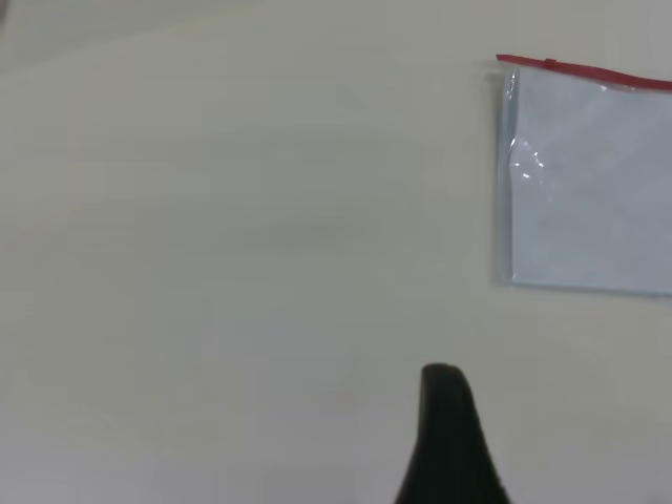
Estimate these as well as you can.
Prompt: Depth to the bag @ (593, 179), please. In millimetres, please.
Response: 597

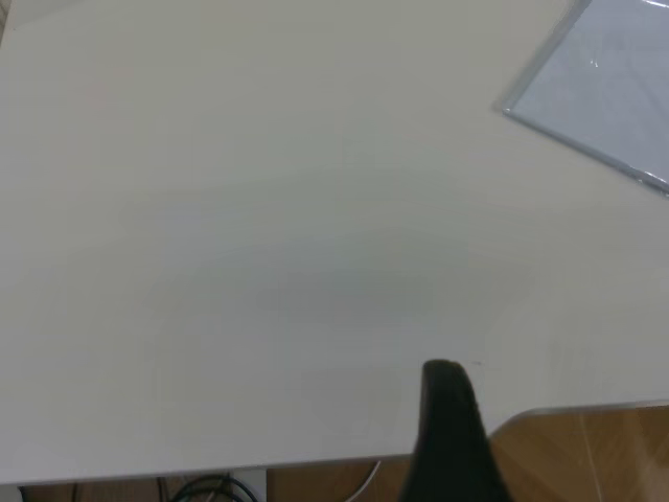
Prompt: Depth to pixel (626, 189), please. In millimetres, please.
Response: 532

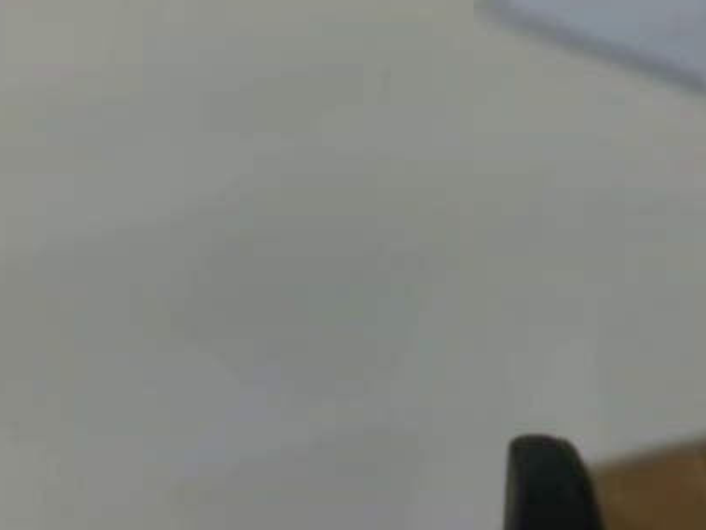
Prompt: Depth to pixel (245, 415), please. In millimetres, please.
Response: 500

